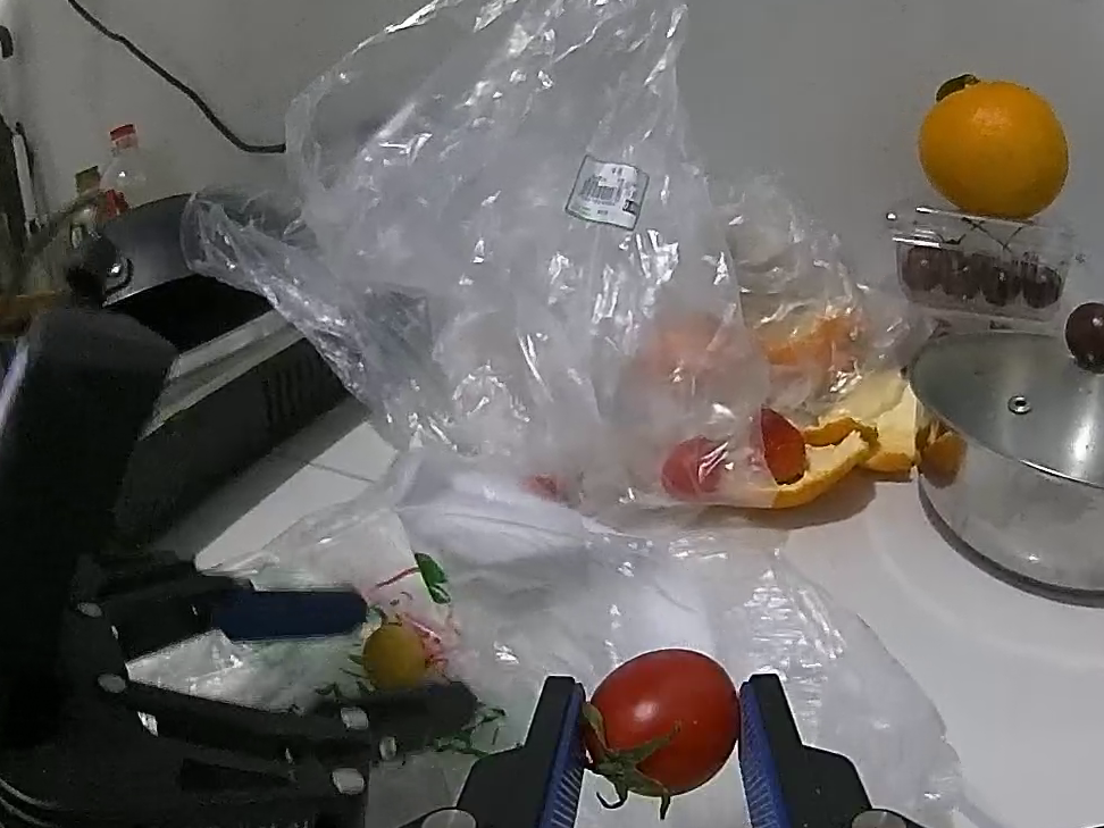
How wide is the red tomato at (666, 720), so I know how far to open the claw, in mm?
27 mm.
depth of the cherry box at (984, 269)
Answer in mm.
387 mm.
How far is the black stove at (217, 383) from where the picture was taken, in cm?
32.2 cm.
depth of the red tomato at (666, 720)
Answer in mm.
109 mm.
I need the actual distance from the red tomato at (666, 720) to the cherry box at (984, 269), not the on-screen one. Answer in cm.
39.1 cm.
